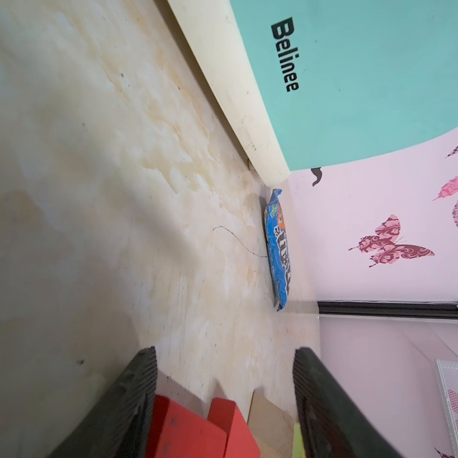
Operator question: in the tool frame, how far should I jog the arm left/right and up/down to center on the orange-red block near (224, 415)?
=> 2 millimeters right / 65 millimeters down.
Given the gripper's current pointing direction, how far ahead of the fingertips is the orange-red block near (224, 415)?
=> 18 millimeters forward.
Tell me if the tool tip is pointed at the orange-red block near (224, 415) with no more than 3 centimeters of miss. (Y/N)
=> N
